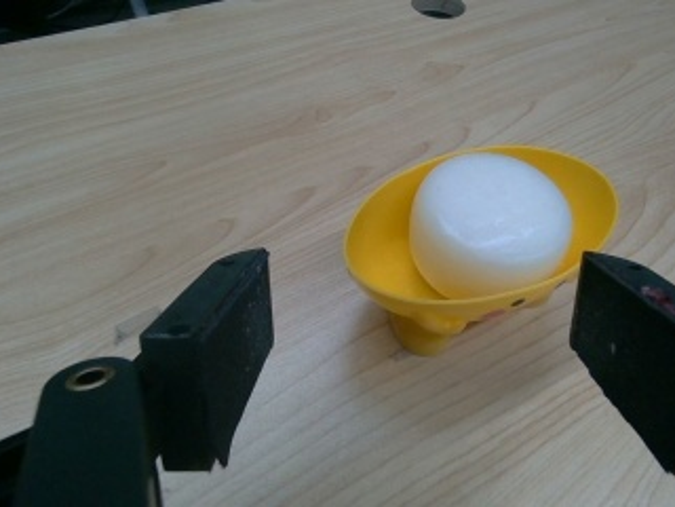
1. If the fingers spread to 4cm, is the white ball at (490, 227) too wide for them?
yes
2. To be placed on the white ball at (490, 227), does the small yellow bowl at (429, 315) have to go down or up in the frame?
up
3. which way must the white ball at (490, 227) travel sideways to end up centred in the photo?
left
